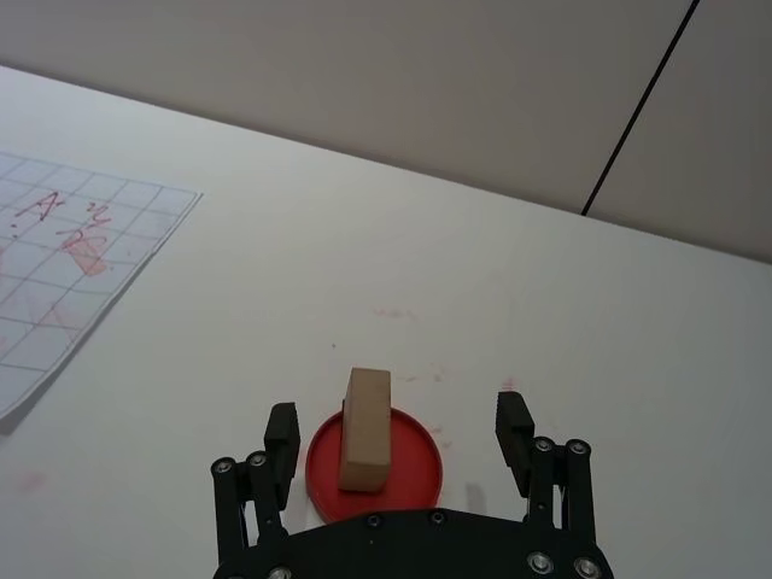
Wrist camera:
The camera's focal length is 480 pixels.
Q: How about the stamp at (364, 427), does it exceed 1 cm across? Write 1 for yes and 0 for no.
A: 1
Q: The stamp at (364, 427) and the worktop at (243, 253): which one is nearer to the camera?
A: The stamp is closest.
